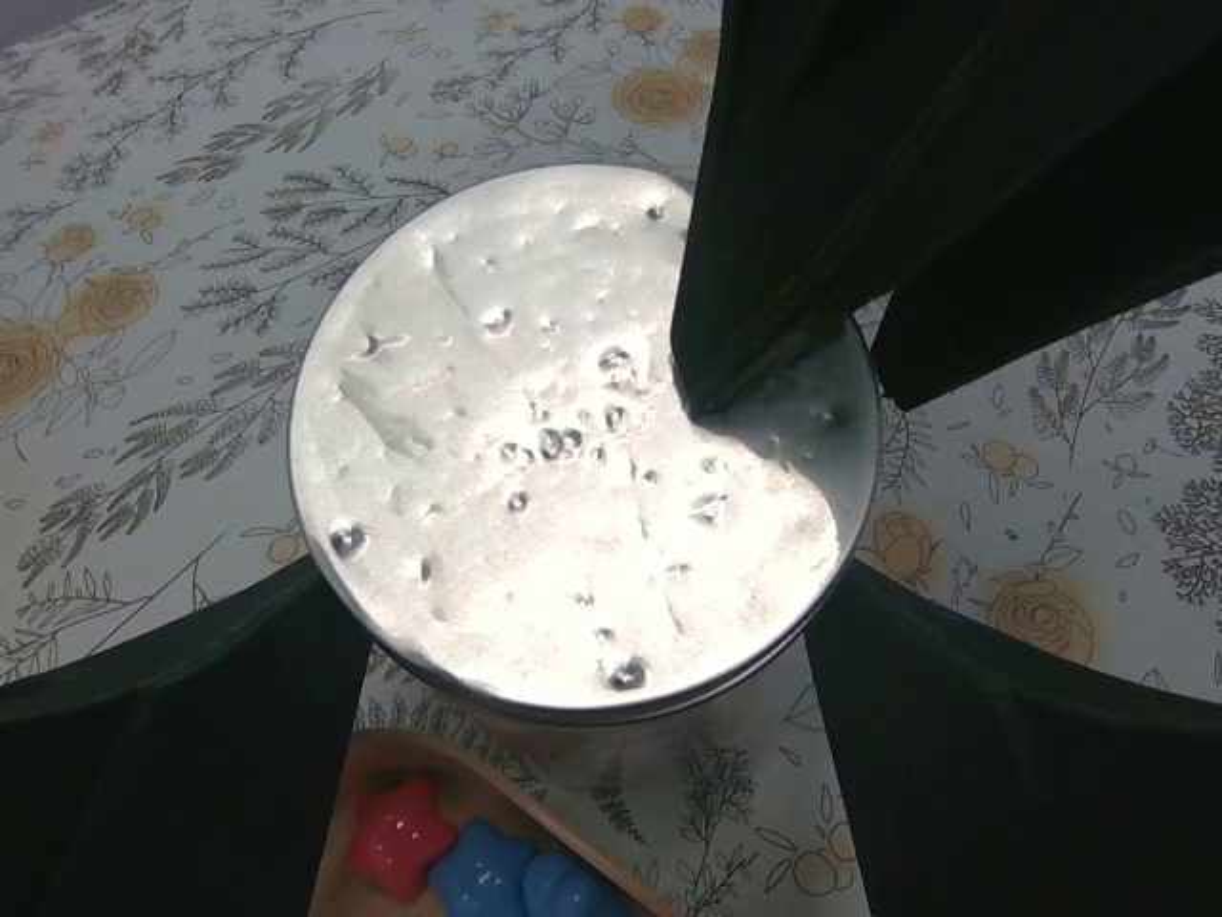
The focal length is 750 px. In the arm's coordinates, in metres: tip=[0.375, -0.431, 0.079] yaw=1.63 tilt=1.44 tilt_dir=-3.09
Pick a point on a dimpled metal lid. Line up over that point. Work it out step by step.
Dimpled metal lid: at (520, 507)
Spot straight below the gripper: (589, 556)
Gap right in the picture ≈ -0.008 m
Gap up in the picture ≈ -0.017 m, ignoring height (the point only appears above the landing spot because of the viewpoint)
Picture right, in the arm's axes = (cos(yaw), sin(yaw)) = (cos(1.63), sin(1.63)) = (-0.059, 0.998)
Picture up, in the arm's axes = (-sin(yaw), cos(yaw)) = (-0.998, -0.059)
Move = gap right × picture right + gap up × picture up = -0.008 × (-0.059, 0.998) + (-0.017) × (-0.998, -0.059) = (0.017, -0.007) m
New position = tip + move = (0.375, -0.431) + (0.017, -0.007) = (0.392, -0.438) m
Distance to move = √(0.017² + (-0.007)²) = 0.018 m
Lined up before the move (within 0.02 m)? 0.018 < 0.02, so yes
